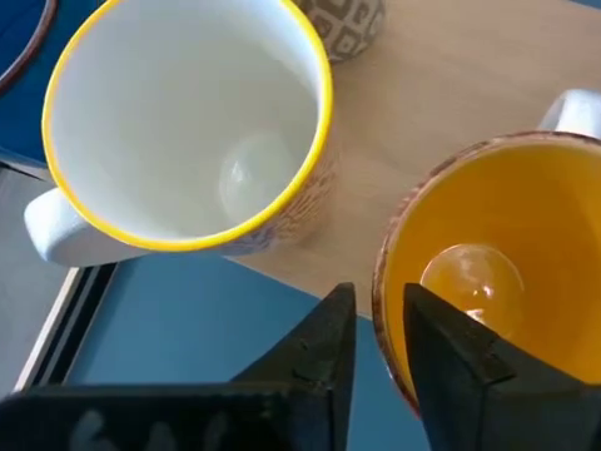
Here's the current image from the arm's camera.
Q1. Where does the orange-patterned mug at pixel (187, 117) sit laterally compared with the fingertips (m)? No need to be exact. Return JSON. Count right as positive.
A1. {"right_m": -0.07}

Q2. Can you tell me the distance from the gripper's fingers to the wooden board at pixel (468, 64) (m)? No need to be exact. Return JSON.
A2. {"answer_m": 0.16}

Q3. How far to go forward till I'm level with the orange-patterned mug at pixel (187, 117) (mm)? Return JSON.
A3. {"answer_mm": 56}

